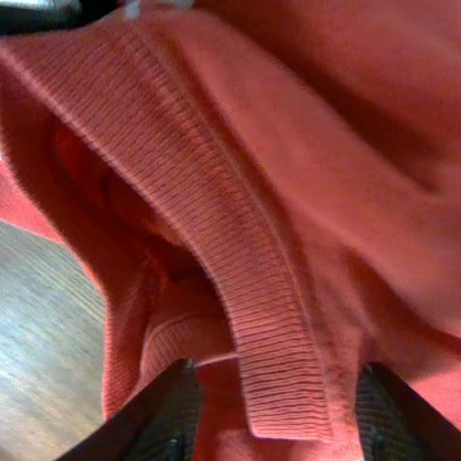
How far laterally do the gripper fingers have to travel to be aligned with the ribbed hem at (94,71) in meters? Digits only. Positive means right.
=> -0.034
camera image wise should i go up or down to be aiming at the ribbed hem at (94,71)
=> up
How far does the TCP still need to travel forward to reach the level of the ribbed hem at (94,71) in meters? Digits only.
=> 0.011
